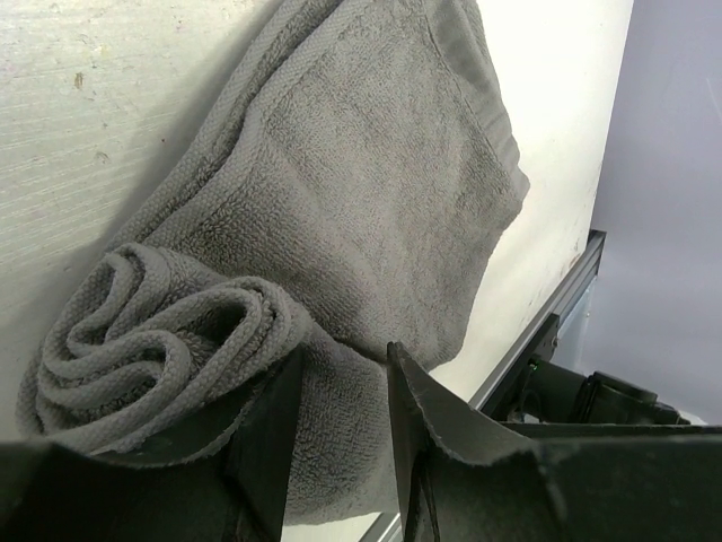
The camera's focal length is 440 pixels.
**Question:** Distance from the jaw tips to the grey terry towel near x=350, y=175 along the approach axis? Use inches.
**Answer:** 2.3

